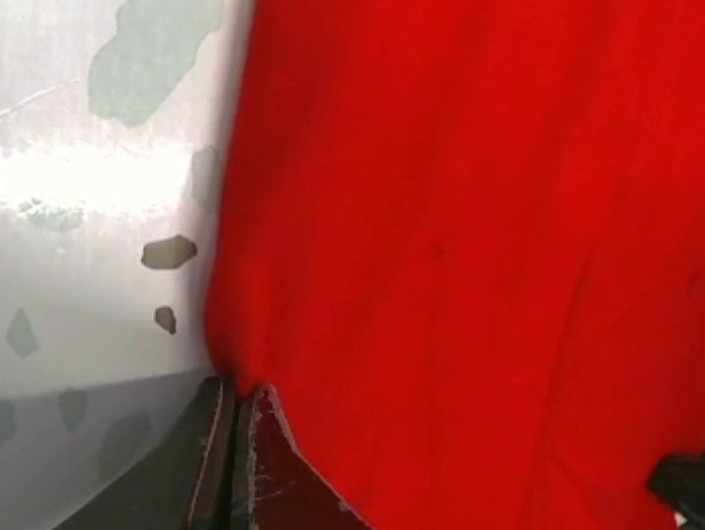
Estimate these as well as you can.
**Question:** How far back from the lens is point (x=227, y=140)? Roughly is fine. Tell me briefly.
**Answer:** About 5 inches from the camera.

**Question:** How far off is point (x=625, y=81) from whoever took this picture? Roughly is fine. Tell me briefly.
**Answer:** 8 inches, roughly.

**Question:** Report the depth value at point (x=95, y=266). Roughly is fine. Answer in a sentence.
**Answer:** It's about 5 inches away.

**Question:** Which is closer to the camera if you compare point (x=473, y=138) and point (x=647, y=478)? Answer in a sentence.
**Answer:** It looks like point (x=473, y=138) is nearer.

**Question:** For this image, is point (x=281, y=425) less than 3 inches away from the camera? Yes or no?
**Answer:** no

